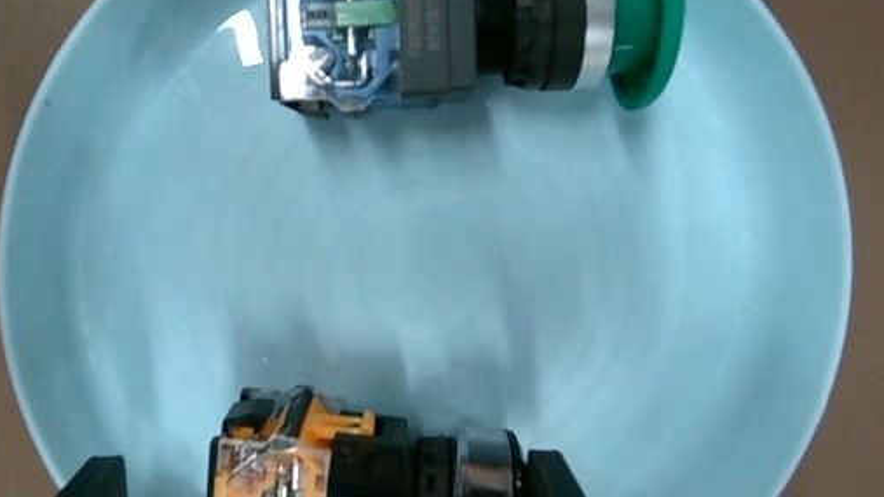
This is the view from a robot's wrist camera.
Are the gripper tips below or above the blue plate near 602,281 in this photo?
below
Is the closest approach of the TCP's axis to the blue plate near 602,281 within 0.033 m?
no
